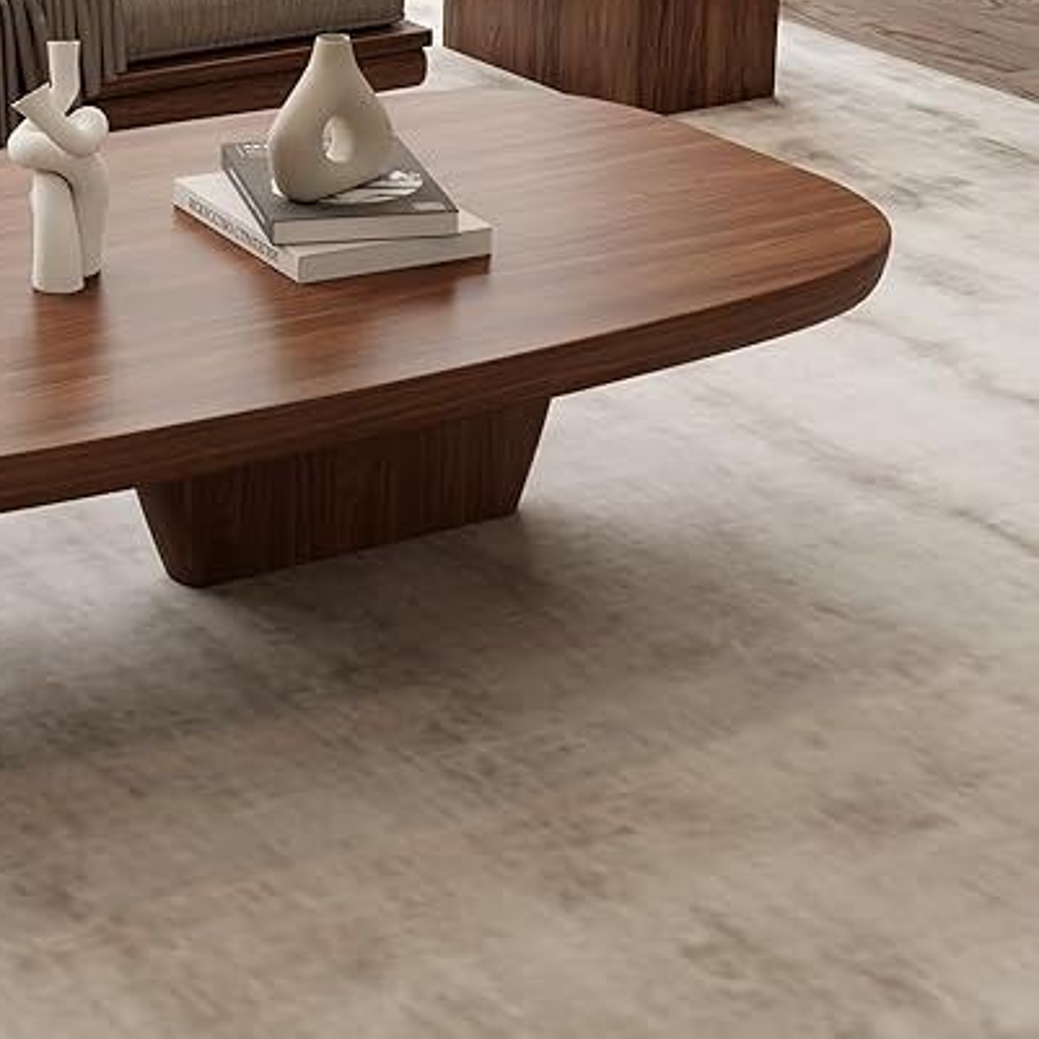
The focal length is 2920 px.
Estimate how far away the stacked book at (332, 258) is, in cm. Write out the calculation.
Endpoints: (172, 200), (493, 250)
Actual span ~ 31.6 cm
Apparent span = sqrt((493 - 172)**2 + (250 - 200)**2) = 325 px
Distance from the camera = focal length * actual span / apparent span = 2920 * 31.6 / 325 = 283.9 cm
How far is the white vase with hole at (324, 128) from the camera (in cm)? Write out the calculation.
Endpoints: (325, 33), (325, 199)
Actual span ~ 16.2 cm
Apparent span = 199 - 33 = 166 px
Distance from the camera = focal length * actual span / apparent span = 2920 * 16.2 / 166 = 285.0 cm
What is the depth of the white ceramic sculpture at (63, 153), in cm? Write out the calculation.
Endpoints: (60, 41), (53, 295)
Actual span ~ 24.1 cm
Apparent span = sqrt((60 - 53)**2 + (295 - 41)**2) = 254 px
Distance from the camera = focal length * actual span / apparent span = 2920 * 24.1 / 254 = 277.1 cm
